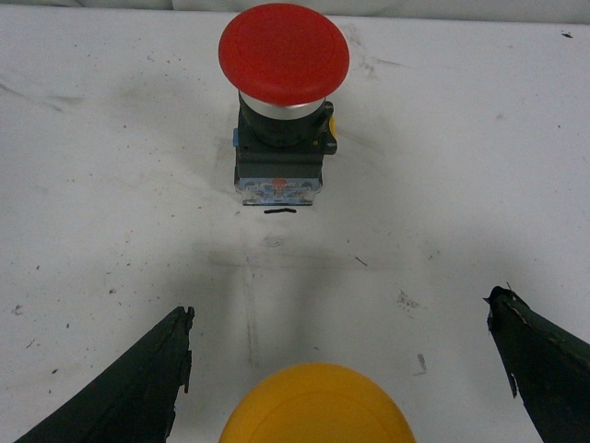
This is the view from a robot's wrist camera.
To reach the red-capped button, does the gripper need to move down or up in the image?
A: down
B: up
B
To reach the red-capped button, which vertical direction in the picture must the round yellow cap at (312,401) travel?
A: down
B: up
B
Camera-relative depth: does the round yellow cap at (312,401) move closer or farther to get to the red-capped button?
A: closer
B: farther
B
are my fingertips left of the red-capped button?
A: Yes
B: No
B
